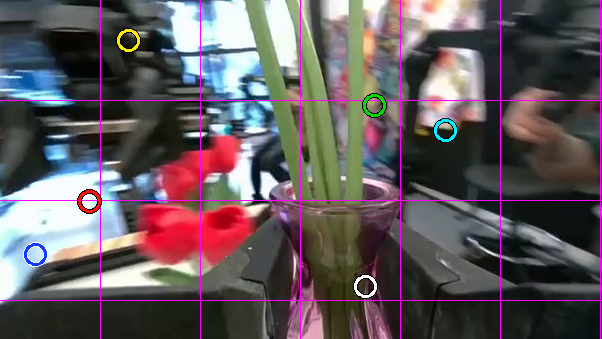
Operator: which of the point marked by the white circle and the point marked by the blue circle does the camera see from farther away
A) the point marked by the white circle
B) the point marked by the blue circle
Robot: B)
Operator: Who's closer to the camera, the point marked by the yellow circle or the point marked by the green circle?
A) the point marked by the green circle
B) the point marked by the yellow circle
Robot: B)
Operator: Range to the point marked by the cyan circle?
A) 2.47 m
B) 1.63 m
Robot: A)
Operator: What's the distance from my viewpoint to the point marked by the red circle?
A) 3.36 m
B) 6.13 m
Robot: A)
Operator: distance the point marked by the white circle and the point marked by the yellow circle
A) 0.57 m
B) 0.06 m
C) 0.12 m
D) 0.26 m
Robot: D)
